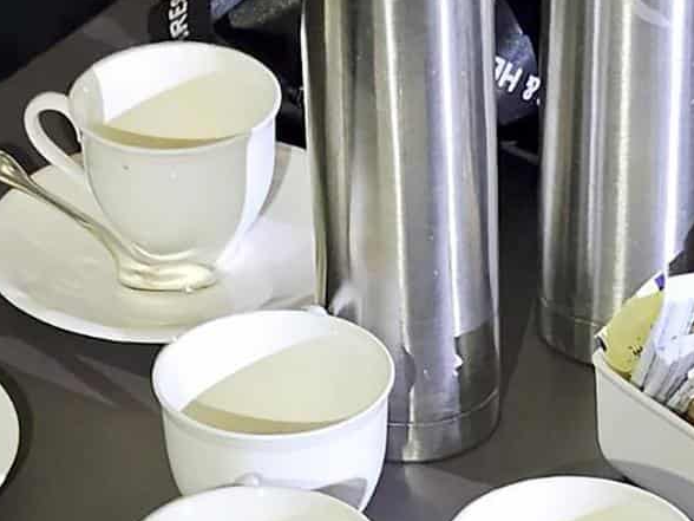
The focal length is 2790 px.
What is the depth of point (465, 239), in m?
1.059
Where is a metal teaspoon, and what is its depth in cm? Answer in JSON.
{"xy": [112, 243], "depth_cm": 118.9}
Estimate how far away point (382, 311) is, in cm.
106.2
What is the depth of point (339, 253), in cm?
106.0
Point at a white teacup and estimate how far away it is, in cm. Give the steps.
Location: (170, 144)
Endpoints: (44, 93), (270, 187)
Apparent span = √((270 - 44)² + (187 - 93)²) = 245 px
True span ≈ 10.3 cm
Distance = focal length × true span / apparent span = 2790 × 10.3 / 245 = 117.3 cm
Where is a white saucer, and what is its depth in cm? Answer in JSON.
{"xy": [119, 311], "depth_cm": 116.2}
